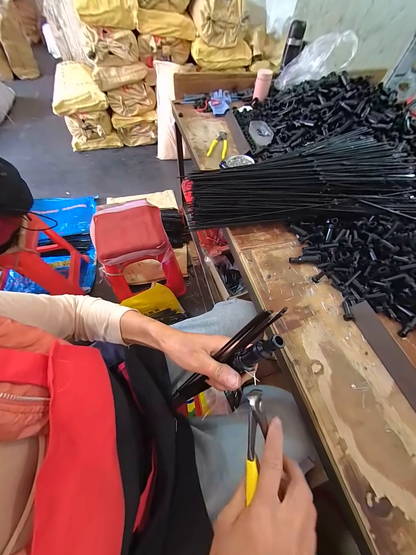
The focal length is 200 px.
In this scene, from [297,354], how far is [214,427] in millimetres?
227

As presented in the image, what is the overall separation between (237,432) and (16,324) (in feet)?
1.33

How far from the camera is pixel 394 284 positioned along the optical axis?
0.40 meters

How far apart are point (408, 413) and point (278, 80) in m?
1.17

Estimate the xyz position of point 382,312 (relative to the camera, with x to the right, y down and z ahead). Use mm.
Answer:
(360, 72, 406)

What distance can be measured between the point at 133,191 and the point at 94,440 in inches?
81.14

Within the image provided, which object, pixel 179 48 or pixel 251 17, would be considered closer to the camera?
pixel 251 17

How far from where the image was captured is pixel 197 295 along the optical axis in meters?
1.22

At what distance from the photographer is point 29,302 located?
0.28m

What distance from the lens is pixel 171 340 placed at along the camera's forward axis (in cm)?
27.3

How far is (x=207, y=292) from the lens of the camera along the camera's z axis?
48.45 inches

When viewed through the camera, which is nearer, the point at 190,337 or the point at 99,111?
the point at 190,337

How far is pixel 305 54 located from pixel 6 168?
3.859 feet

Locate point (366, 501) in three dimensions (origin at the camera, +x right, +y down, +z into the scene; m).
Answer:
(0.213, 0.301, 0.264)

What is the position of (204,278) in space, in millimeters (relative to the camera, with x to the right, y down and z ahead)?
(-21, 8, 1276)

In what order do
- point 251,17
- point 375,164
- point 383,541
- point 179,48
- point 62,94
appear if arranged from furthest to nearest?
point 62,94, point 179,48, point 251,17, point 375,164, point 383,541

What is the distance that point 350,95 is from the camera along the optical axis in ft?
2.10

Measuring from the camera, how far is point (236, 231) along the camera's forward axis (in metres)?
0.51

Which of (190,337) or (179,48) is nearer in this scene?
(190,337)

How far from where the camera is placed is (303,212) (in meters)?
0.48

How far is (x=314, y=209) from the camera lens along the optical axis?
1.542 feet

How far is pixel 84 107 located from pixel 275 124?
5.626 ft

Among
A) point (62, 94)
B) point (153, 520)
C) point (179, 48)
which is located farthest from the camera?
point (62, 94)
